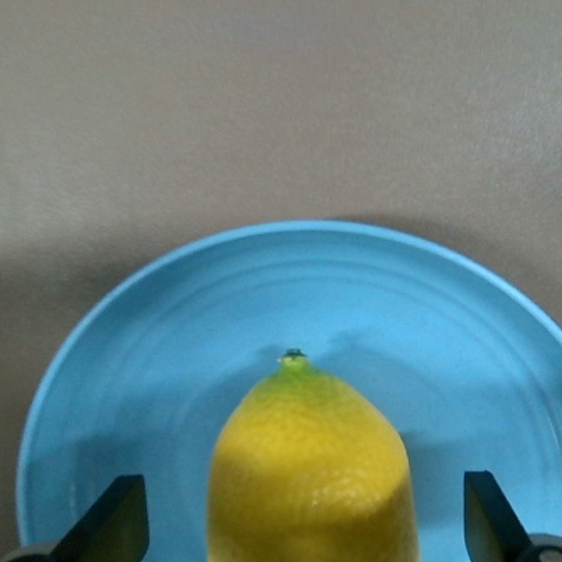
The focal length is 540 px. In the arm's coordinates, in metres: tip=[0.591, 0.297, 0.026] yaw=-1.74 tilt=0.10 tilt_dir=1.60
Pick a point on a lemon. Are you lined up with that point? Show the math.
Lemon: pixel (311, 491)
Where the gripper would land: (306, 480)
Gap right in the picture ≈ 0.006 m
Gap up in the picture ≈ 0.012 m, after correcting for the viewing angle (in raw pixels, the point is below the landing spot)
Picture right, in the arm's axes = (cos(yaw), sin(yaw)) = (cos(-1.74), sin(-1.74)) = (-0.168, -0.986)
Picture up, in the arm's axes = (-sin(yaw), cos(yaw)) = (0.986, -0.168)
Move = gap right × picture right + gap up × picture up = 0.006 × (-0.168, -0.986) + 0.012 × (0.986, -0.168) = (0.011, -0.008) m
Target = tip + move = (0.591, 0.297) + (0.011, -0.008) = (0.602, 0.289) m
Length of the move = √(0.011² + (-0.008)²) = 0.014 m
Lined up (within 0.02 m)? 0.014 < 0.02, so yes
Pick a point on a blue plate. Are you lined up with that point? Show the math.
Blue plate: pixel (492, 366)
Where the gripper would land: (306, 480)
Gap right in the picture ≈ 0.059 m
Gap up in the picture ≈ 0.031 m
Picture right, in the arm's axes = (cos(yaw), sin(yaw)) = (cos(-1.74), sin(-1.74)) = (-0.168, -0.986)
Picture up, in the arm's axes = (-sin(yaw), cos(yaw)) = (0.986, -0.168)
Move = gap right × picture right + gap up × picture up = 0.059 × (-0.168, -0.986) + 0.031 × (0.986, -0.168) = (0.021, -0.063) m
Target = tip + move = (0.591, 0.297) + (0.021, -0.063) = (0.612, 0.234) m
Length of the move = √(0.021² + (-0.063)²) = 0.066 m
Lined up (within 0.02 m)? 0.066 ≥ 0.02, so no
